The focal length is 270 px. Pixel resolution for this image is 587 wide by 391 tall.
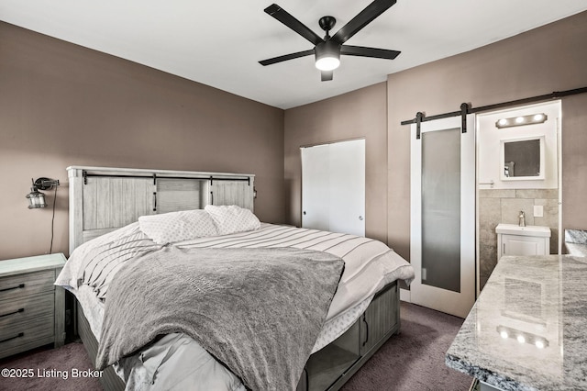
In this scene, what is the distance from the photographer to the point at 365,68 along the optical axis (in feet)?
10.9

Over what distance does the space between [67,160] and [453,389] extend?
3.87 m

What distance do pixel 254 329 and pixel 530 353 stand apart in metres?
0.92

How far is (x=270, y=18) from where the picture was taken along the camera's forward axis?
2355mm

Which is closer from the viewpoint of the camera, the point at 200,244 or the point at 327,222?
the point at 200,244

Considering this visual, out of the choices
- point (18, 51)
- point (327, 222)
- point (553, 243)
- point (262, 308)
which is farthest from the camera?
point (327, 222)

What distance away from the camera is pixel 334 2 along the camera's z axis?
216 centimetres

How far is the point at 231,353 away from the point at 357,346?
4.12ft

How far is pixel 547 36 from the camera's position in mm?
2471

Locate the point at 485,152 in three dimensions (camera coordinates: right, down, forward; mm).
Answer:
(2660, -590, 3725)

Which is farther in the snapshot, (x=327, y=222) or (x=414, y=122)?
(x=327, y=222)

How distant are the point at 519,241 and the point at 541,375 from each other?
3347 millimetres

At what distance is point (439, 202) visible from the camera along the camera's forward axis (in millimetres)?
3180

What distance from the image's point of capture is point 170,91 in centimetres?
345

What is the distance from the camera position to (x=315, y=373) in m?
1.59

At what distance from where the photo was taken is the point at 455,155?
10.1 feet

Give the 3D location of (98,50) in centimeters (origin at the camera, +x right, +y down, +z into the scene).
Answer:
(-209, -155, 289)

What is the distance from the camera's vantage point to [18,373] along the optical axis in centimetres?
199

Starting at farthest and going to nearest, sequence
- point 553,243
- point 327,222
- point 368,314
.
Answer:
1. point 327,222
2. point 553,243
3. point 368,314

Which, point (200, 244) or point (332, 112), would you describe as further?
point (332, 112)

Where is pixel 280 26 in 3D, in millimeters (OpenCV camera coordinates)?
(-122, -1549, 2463)

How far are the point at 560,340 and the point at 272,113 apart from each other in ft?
15.2

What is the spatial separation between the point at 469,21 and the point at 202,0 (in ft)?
7.62
